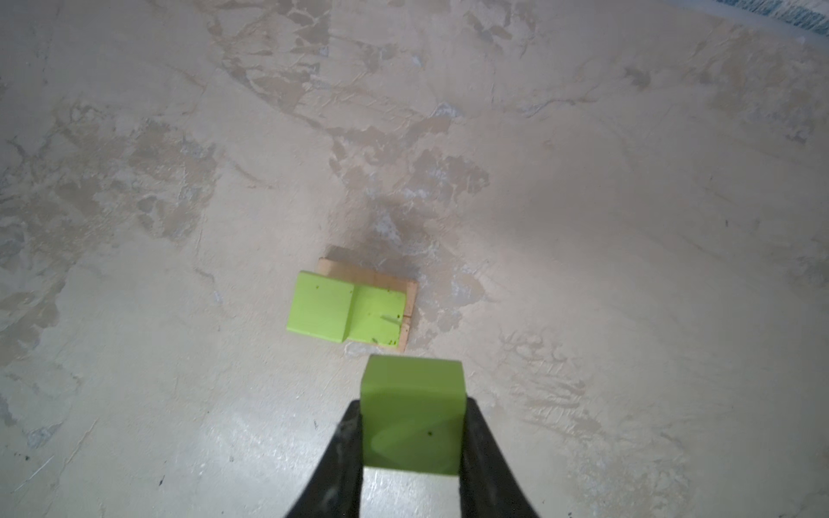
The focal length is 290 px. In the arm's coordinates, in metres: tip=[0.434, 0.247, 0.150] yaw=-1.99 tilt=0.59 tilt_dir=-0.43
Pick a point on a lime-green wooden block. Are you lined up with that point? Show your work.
Lime-green wooden block: pixel (412, 391)
Going straight down, the gripper lands at: (406, 422)
Gap right in the image ~ 0.002 m
Gap up in the image ~ 0.012 m
Image right, in the arm's axes = (cos(yaw), sin(yaw)) = (cos(-1.99), sin(-1.99)) = (-0.407, -0.913)
Image up, in the arm's axes = (-sin(yaw), cos(yaw)) = (0.913, -0.407)
Move = gap right * image right + gap up * image up = 0.002 * (-0.407, -0.913) + 0.012 * (0.913, -0.407) = (0.010, -0.007) m
New position = tip + move = (0.434, 0.247) + (0.010, -0.007) = (0.444, 0.240) m
Distance to move = sqrt(0.010**2 + (-0.007)**2) = 0.012 m
Lined up (within 0.02 m)? 0.012 < 0.02, so yes
